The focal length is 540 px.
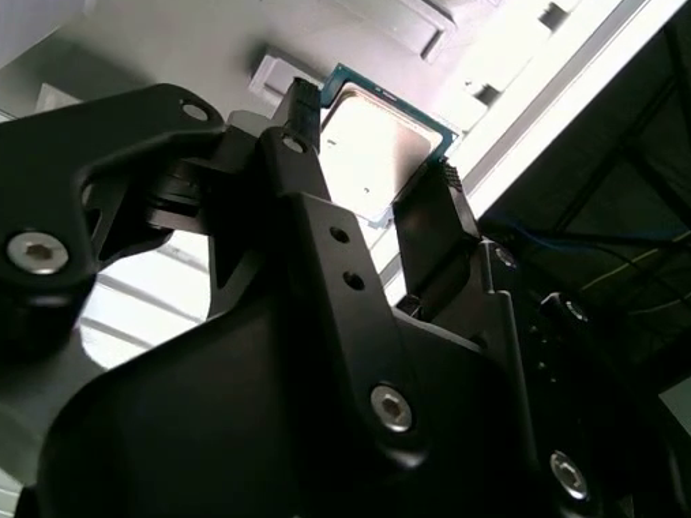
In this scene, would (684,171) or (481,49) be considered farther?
(684,171)

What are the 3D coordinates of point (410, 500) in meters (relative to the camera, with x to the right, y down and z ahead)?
(0.008, 0.030, 0.067)

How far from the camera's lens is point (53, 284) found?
62 millimetres

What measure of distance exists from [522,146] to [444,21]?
79mm

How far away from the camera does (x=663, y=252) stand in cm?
134.2

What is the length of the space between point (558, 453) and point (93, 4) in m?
0.22

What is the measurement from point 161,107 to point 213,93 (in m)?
0.14

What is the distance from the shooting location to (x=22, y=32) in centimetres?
15.5

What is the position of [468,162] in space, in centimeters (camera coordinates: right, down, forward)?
(6.0, -4.7, 26.4)

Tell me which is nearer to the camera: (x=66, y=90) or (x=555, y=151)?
(x=66, y=90)

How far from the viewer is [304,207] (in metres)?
0.09

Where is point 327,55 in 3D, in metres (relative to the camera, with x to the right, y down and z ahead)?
(-0.007, -0.084, 0.221)

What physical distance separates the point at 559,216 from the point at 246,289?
1285mm

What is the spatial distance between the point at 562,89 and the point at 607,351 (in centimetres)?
16.0

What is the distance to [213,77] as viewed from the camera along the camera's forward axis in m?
0.23

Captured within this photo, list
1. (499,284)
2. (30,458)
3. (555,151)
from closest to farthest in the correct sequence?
1. (30,458)
2. (499,284)
3. (555,151)

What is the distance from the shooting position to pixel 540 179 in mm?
1214

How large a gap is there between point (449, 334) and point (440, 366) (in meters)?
0.01

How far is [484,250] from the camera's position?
12.9 centimetres

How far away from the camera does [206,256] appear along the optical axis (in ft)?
0.98

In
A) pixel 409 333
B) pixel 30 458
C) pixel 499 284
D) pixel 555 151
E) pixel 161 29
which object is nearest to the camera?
pixel 30 458

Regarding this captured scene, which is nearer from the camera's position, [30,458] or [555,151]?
[30,458]

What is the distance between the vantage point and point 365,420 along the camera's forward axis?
0.06 metres
